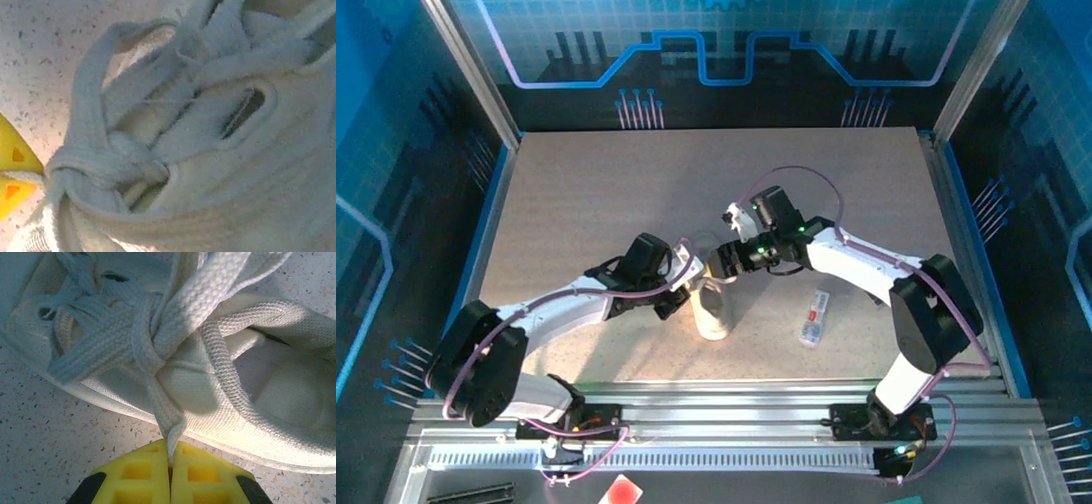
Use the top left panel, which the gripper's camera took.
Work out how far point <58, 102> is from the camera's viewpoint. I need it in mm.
~243 millimeters
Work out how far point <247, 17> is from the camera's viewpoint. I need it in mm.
~150 millimeters
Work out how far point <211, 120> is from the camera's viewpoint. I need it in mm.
~137 millimeters
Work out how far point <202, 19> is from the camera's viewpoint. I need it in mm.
~155 millimeters
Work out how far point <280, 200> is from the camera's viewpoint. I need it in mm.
~138 millimeters
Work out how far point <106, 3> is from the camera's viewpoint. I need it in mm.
~235 millimeters
